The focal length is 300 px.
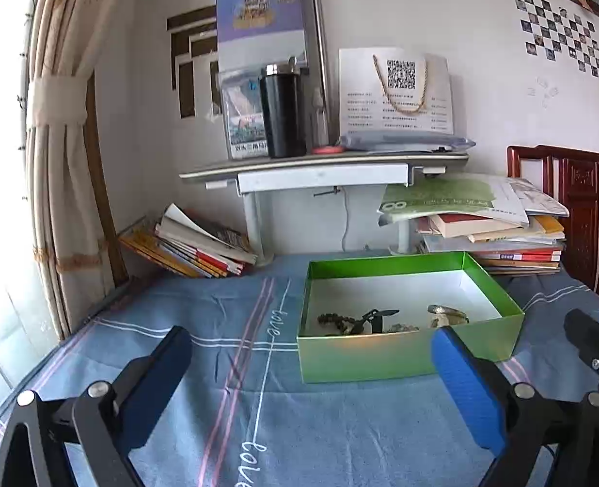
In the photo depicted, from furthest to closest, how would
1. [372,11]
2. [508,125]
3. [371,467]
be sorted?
1. [508,125]
2. [372,11]
3. [371,467]

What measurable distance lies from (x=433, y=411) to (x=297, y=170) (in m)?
0.351

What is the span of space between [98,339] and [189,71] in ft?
2.093

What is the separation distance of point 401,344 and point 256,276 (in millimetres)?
382

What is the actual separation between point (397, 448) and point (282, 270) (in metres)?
0.467

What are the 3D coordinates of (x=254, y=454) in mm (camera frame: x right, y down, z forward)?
(-46, 208, 239)

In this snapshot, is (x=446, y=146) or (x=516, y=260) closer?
(x=446, y=146)

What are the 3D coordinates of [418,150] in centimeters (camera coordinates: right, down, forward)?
(18.2, -14.2, 41.5)

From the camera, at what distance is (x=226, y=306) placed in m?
0.517

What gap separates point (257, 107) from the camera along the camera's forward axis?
50.4cm

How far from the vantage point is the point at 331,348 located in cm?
30.6

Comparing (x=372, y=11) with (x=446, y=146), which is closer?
(x=446, y=146)

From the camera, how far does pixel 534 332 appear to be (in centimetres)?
31.4

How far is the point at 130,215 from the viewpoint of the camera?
2.157 feet

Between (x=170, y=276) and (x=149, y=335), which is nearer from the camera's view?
(x=149, y=335)

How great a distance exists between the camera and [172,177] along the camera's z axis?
0.716m

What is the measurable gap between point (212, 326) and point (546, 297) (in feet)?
1.922

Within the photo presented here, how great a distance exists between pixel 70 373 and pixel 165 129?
0.603 metres

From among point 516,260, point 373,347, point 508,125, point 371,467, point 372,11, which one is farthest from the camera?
point 508,125

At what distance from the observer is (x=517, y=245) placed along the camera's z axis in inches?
17.51

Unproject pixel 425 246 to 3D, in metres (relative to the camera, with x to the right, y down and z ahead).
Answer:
(0.230, 0.006, 0.511)

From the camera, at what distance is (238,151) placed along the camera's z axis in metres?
0.538

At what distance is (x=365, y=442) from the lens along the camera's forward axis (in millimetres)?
242
